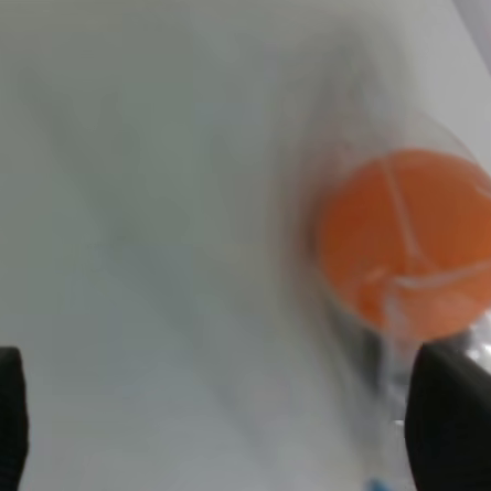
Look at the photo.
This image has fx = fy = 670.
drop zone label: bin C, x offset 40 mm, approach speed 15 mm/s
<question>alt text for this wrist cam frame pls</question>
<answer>Blurry close-up of a round orange item in clear wrap on a pale surface, with dark gripper fingers at the lower edges.</answer>
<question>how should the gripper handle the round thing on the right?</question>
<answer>Grip it gently around its sides, and watch for the loose clear wrap slipping or snagging on the fingers.</answer>
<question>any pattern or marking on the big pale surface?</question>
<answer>It has faint, blurry grey streaks running diagonally across it.</answer>
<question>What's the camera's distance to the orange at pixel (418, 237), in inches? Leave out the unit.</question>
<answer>9.1</answer>
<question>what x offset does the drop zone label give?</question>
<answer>40 mm</answer>
